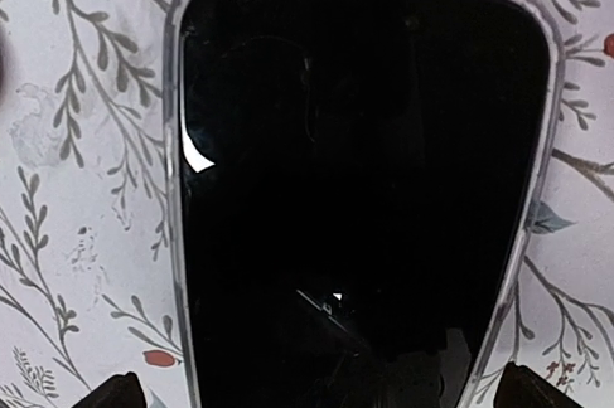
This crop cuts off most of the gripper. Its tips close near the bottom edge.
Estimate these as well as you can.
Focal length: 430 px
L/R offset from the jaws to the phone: Right: 0.006m
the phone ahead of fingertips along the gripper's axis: 0.010m
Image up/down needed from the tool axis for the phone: Up
